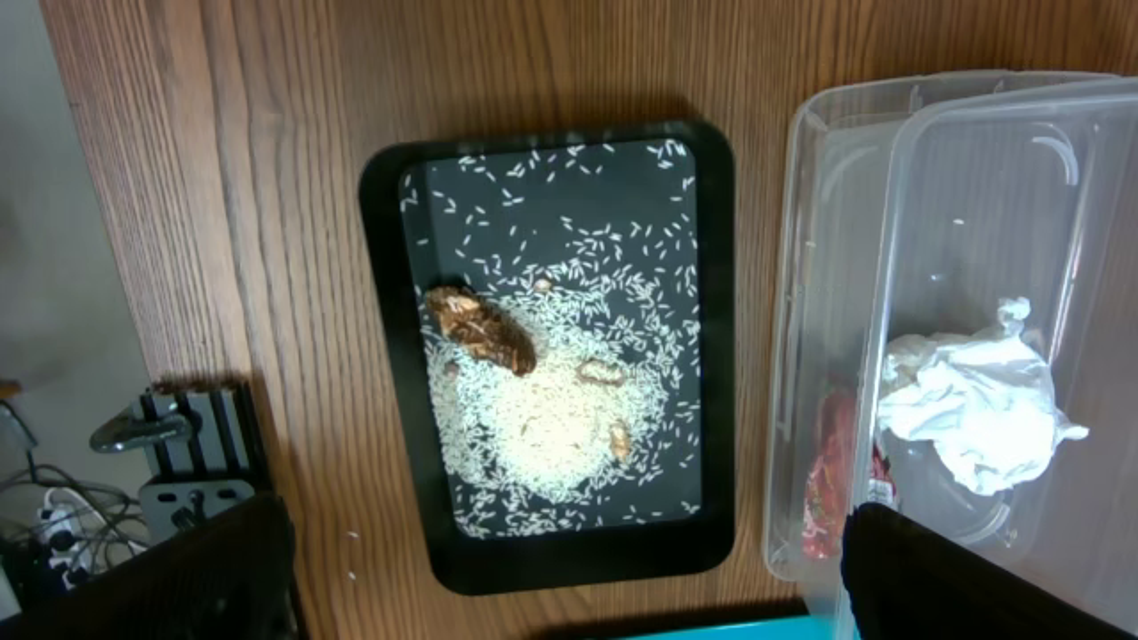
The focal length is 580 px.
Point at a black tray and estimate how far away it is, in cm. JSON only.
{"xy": [665, 548], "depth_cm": 39.4}
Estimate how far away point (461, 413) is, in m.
0.359
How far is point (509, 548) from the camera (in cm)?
39.0
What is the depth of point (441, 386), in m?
0.353
